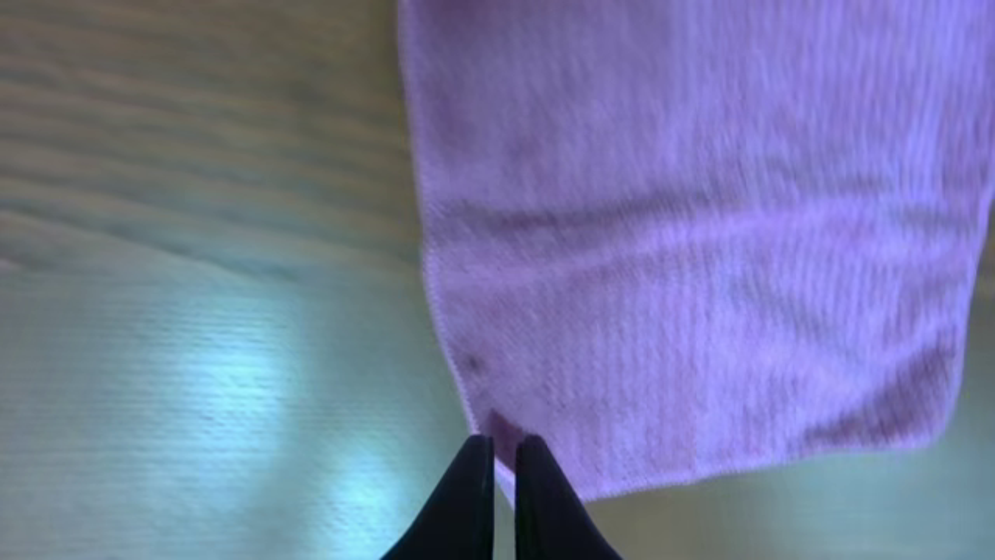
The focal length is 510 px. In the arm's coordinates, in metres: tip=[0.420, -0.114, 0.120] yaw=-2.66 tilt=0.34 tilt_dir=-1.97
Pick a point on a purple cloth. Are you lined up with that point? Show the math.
Purple cloth: at (703, 162)
Spot straight below the gripper: (419, 289)
Gap right in the image ≈ 0.131 m
Gap up in the image ≈ 0.054 m
Image right, in the arm's axes = (cos(yaw), sin(yaw)) = (cos(-2.66), sin(-2.66)) = (-0.886, -0.463)
Image up, in the arm's axes = (-sin(yaw), cos(yaw)) = (0.463, -0.886)
Move = gap right × image right + gap up × image up = 0.131 × (-0.886, -0.463) + 0.054 × (0.463, -0.886) = (-0.091, -0.108) m
Target = tip + move = (0.420, -0.114) + (-0.091, -0.108) = (0.329, -0.222) m
Distance to move = √((-0.091)² + (-0.108)²) = 0.141 m
Lined up (within 0.02 m)? 0.141 ≥ 0.02, so no
